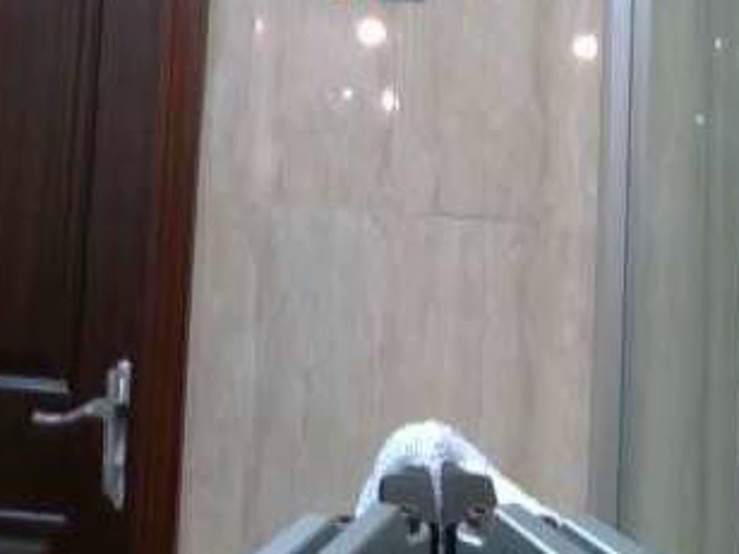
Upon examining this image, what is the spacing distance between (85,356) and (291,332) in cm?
30.8

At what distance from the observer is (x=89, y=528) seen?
1.043 meters

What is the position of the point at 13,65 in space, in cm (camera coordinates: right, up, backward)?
(-49.3, 21.9, -108.1)

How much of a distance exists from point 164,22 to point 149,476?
414 mm

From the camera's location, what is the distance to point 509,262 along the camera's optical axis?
0.923 metres

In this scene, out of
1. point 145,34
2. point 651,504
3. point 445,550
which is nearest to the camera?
point 445,550

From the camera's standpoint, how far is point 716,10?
0.866m

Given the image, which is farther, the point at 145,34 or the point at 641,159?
the point at 145,34

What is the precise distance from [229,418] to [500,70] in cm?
45.3

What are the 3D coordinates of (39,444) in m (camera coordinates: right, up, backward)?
(-0.440, -0.167, -1.056)

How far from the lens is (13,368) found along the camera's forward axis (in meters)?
1.063

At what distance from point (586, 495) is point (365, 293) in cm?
31.3

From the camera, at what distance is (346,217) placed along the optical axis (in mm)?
943

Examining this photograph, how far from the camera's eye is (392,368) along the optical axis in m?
0.930

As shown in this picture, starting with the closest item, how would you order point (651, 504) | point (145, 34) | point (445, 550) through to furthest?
point (445, 550)
point (651, 504)
point (145, 34)

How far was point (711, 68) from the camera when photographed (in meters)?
0.866

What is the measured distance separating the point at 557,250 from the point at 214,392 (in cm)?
42.9

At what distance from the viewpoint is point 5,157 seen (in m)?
1.076

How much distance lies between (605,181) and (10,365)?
0.795 meters

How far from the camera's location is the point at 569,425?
908 millimetres

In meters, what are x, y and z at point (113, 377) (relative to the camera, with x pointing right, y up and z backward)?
(-0.337, -0.099, -1.040)

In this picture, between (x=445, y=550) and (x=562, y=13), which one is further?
(x=562, y=13)

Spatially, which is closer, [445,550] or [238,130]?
[445,550]
